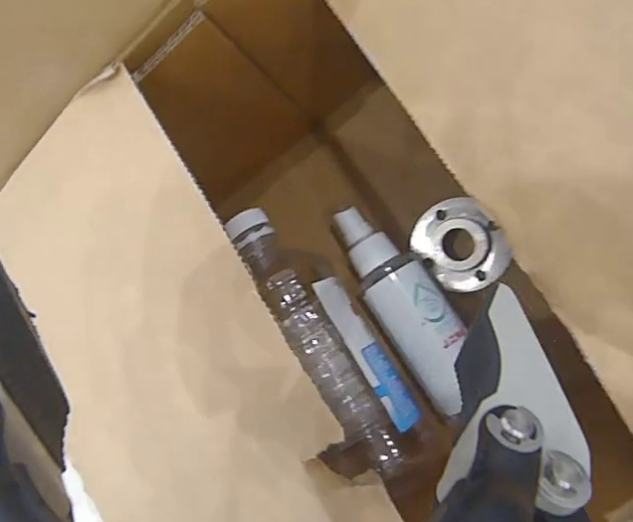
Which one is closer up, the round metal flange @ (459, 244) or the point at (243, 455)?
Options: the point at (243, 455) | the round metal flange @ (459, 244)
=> the point at (243, 455)
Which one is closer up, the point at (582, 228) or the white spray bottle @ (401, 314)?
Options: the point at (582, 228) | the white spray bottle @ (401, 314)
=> the point at (582, 228)
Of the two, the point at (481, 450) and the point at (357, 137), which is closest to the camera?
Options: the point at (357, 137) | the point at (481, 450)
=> the point at (481, 450)
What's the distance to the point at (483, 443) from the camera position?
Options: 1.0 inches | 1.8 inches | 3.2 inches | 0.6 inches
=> 3.2 inches
